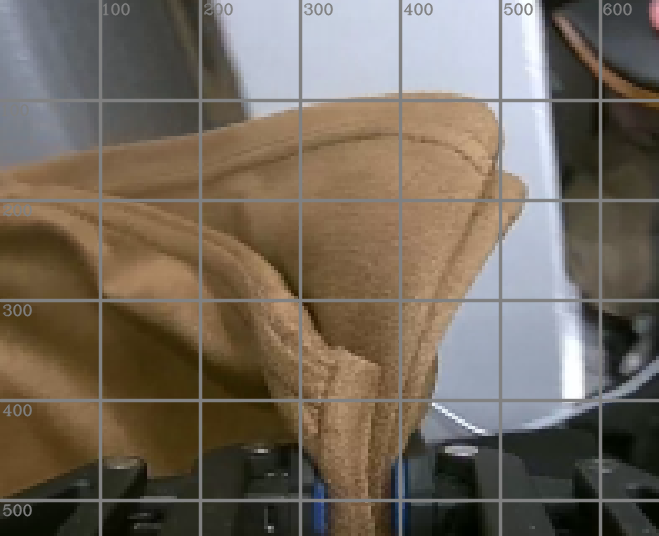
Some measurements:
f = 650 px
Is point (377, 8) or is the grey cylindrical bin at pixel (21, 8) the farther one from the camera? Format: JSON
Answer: {"answer": "grey cylindrical bin at pixel (21, 8)"}
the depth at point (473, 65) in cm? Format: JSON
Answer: {"answer_cm": 43.5}
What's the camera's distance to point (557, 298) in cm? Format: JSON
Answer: {"answer_cm": 52.5}
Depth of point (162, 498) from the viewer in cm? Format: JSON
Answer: {"answer_cm": 8.1}
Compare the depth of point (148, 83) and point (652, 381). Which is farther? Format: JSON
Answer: {"answer": "point (148, 83)"}
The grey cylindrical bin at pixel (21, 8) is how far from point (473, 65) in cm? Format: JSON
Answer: {"answer_cm": 54.6}
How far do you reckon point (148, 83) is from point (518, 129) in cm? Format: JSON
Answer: {"answer_cm": 59.3}
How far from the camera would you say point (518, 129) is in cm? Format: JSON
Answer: {"answer_cm": 45.1}
